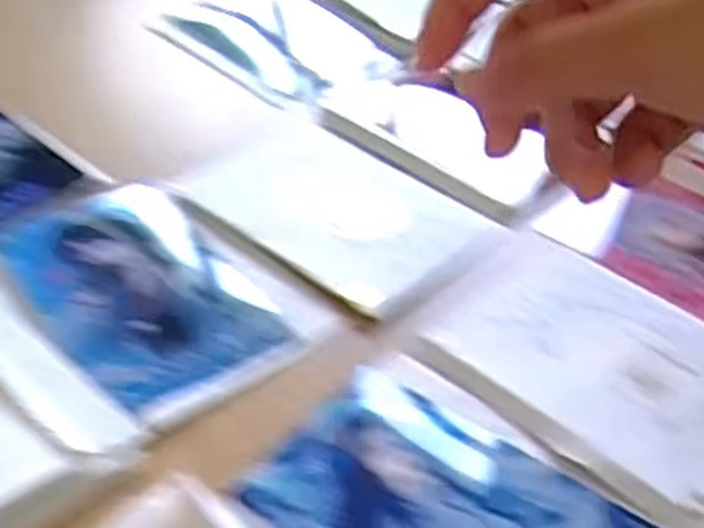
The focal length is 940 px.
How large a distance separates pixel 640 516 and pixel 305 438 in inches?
6.16

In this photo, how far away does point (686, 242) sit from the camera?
58.1cm

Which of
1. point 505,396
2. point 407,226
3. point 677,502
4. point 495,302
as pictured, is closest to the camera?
point 677,502

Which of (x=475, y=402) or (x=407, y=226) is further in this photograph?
(x=407, y=226)

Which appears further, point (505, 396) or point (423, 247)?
point (423, 247)

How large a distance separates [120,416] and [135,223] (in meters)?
0.16

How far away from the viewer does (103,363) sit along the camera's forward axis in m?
0.48

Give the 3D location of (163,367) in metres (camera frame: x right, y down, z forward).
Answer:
(-0.097, 0.053, 0.482)

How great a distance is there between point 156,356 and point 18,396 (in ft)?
0.24

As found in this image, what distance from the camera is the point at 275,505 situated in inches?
16.23

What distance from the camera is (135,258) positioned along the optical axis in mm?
543

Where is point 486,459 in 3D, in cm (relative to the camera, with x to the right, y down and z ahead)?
(6.2, 9.1, 44.0)

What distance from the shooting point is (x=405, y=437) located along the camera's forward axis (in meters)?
0.45

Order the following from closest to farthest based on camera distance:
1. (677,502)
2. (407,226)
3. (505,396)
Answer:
(677,502)
(505,396)
(407,226)

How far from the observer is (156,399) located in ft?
1.52

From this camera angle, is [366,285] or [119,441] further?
[366,285]

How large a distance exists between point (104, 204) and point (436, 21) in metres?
0.37

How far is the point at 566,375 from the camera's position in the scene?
487 millimetres

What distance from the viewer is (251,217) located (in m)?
0.57

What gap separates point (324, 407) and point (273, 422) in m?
0.03

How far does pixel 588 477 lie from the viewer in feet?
1.43

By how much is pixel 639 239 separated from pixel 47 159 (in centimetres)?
38.6

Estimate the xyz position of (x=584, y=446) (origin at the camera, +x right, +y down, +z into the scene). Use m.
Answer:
(0.111, 0.087, 0.450)
